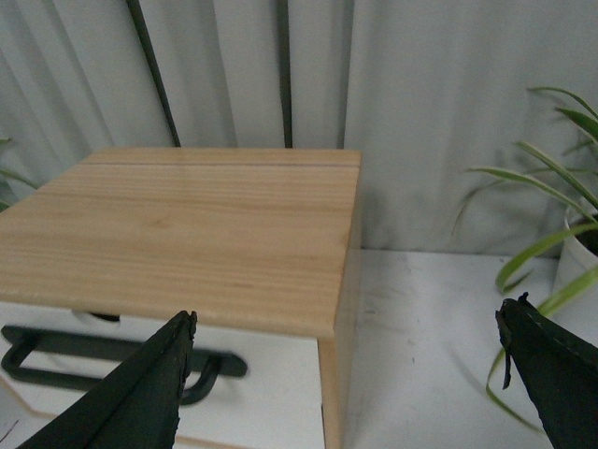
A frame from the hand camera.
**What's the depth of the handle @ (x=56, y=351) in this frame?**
~29.0 cm

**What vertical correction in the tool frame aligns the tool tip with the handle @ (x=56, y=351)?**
15.9 cm down

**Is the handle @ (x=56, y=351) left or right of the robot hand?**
left

